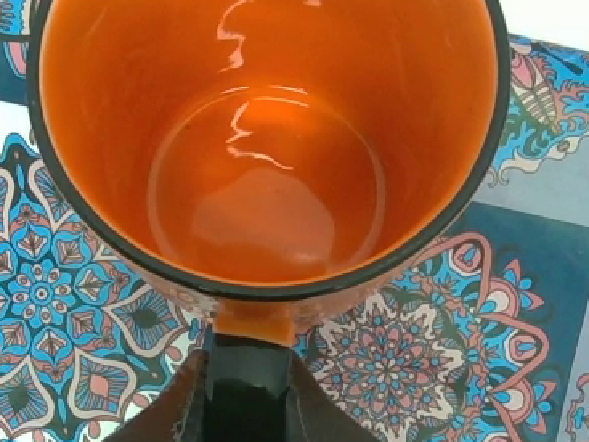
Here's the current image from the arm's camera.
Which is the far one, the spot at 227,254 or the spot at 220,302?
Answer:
The spot at 227,254 is further away.
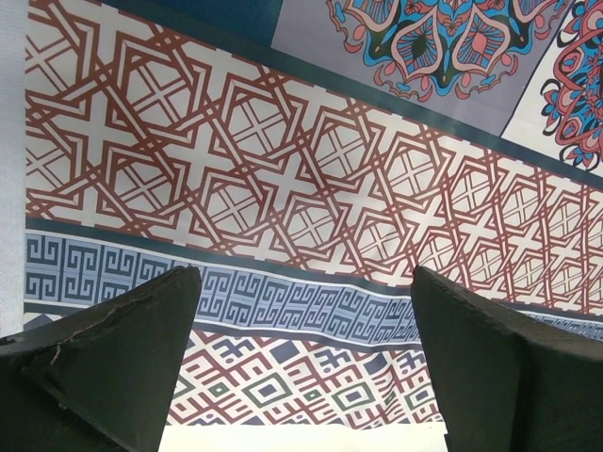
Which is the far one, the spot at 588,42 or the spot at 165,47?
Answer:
The spot at 588,42 is further away.
